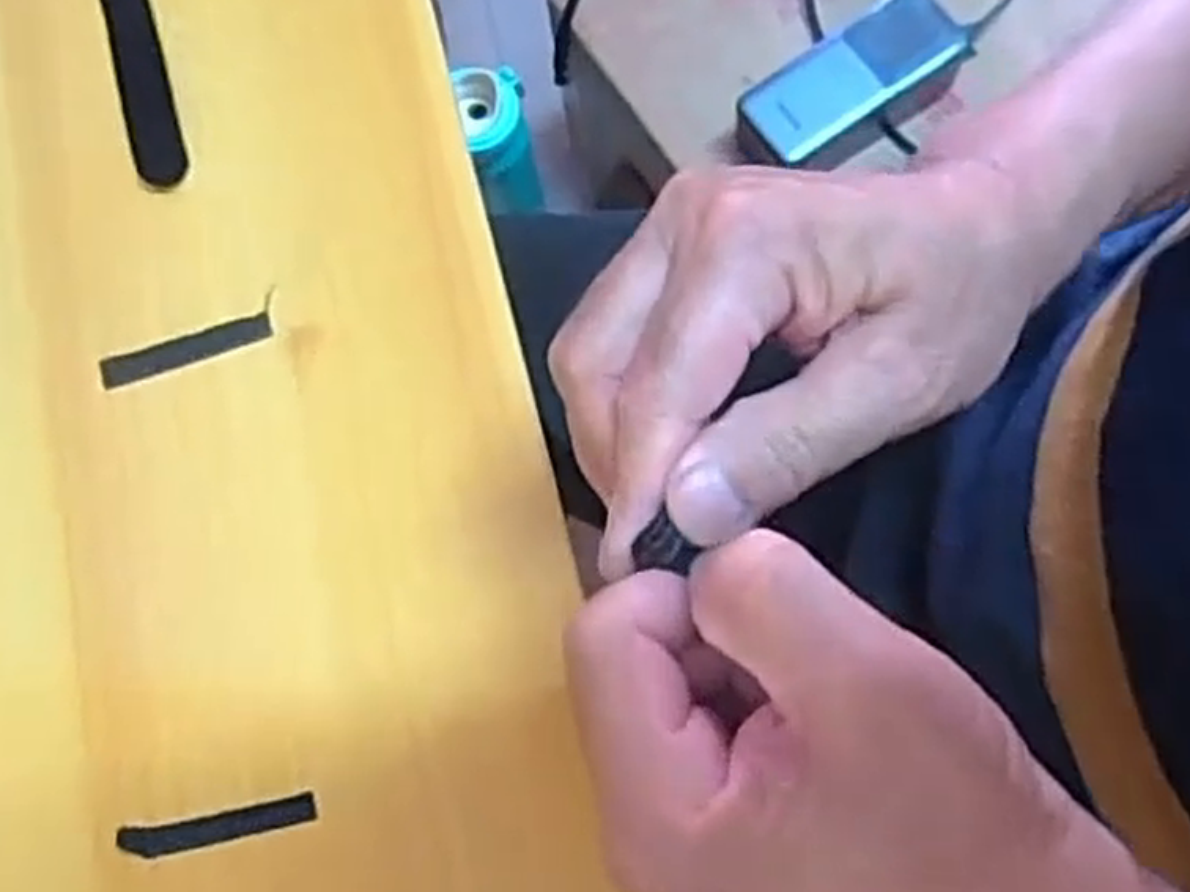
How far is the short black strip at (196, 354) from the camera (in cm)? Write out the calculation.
Edges: (100, 379), (272, 325)
Actual size ~ 6.4 cm
Apparent size = sqrt((272 - 100)**2 + (379 - 325)**2) = 180 px
Focal length ~ 1210 px
Depth = focal length * actual size / apparent size = 1210 * 6.4 / 180 = 43.0 cm
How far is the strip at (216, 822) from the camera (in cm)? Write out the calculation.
Edges: (117, 847), (318, 808)
Actual size ~ 6.3 cm
Apparent size = sqrt((318 - 117)**2 + (847 - 808)**2) = 205 px
Depth = focal length * actual size / apparent size = 1210 * 6.3 / 205 = 37.2 cm
